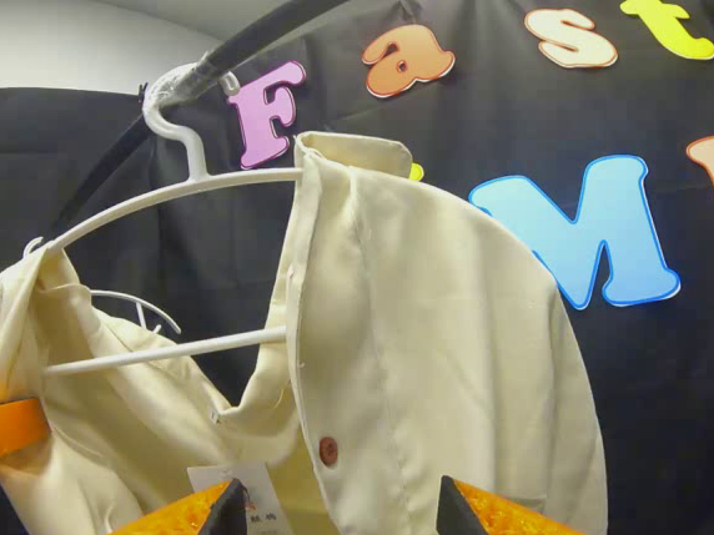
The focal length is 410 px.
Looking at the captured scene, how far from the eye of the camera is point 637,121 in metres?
0.624

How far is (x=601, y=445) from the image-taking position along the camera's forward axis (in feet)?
0.776

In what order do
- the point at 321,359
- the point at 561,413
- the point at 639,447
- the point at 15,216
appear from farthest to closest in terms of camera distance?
1. the point at 15,216
2. the point at 639,447
3. the point at 561,413
4. the point at 321,359

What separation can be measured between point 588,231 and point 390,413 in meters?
0.642

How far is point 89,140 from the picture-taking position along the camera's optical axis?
0.974 metres

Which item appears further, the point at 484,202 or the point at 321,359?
the point at 484,202

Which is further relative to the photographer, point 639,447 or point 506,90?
point 506,90

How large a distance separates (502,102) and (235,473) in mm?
863

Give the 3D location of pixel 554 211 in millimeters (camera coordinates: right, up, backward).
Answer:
(375, 131, -689)

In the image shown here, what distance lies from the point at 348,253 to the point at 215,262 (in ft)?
2.905

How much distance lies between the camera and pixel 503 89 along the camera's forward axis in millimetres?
749

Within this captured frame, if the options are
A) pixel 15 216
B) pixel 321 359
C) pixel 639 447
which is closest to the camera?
pixel 321 359

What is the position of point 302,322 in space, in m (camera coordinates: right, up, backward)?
(-0.025, -0.028, -0.180)

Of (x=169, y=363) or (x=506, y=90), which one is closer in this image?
(x=169, y=363)

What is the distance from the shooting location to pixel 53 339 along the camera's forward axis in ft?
0.639

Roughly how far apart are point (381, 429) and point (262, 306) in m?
0.782

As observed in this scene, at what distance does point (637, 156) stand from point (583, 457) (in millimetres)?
696

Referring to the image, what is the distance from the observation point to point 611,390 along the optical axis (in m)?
0.623

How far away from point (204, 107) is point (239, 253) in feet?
1.949

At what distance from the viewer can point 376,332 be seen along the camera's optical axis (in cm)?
20.4

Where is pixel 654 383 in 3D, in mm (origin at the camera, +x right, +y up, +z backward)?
(588, -229, -588)

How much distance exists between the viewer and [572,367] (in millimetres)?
233

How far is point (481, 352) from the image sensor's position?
0.210 meters
